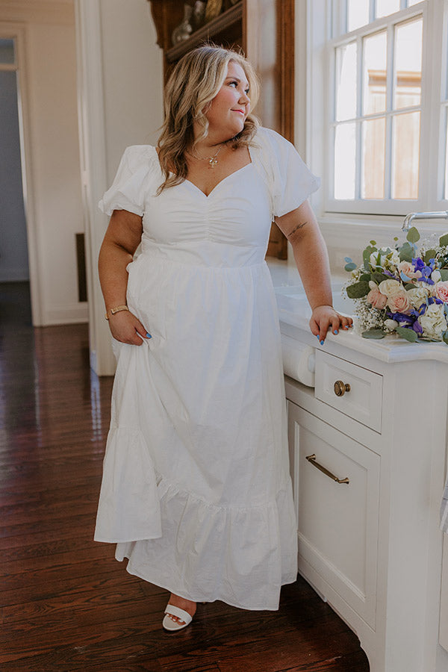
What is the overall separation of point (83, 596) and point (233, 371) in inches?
36.0

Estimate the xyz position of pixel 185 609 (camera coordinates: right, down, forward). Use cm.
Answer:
(-11, 78, 200)

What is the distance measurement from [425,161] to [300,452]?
1.09 m

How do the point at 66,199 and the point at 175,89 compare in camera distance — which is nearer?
the point at 175,89

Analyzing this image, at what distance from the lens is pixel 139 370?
6.20ft

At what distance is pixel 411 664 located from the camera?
1649 millimetres

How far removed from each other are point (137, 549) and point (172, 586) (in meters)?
0.14

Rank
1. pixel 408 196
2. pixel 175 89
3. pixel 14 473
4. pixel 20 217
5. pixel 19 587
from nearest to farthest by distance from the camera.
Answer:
pixel 175 89, pixel 19 587, pixel 408 196, pixel 14 473, pixel 20 217

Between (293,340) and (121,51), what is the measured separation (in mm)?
3277

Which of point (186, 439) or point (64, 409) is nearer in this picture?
point (186, 439)

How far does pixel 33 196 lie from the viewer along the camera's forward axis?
6.49 metres

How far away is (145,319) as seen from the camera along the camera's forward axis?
6.10ft

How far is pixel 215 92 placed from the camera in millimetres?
1735

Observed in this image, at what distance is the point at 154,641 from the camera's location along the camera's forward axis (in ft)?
6.34

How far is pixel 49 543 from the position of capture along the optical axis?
2.50m

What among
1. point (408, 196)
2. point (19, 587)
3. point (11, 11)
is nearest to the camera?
point (19, 587)

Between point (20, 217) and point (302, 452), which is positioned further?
point (20, 217)

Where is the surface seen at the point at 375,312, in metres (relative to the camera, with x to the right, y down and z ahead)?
(0.35, -0.05, 1.60)

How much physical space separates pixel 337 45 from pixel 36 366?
10.5 ft

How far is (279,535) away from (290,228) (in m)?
0.85

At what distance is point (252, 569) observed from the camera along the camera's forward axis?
188 centimetres

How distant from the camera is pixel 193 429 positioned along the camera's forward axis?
1.83 meters

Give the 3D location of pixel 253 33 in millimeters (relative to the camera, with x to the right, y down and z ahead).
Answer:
(128, -1313, 3025)
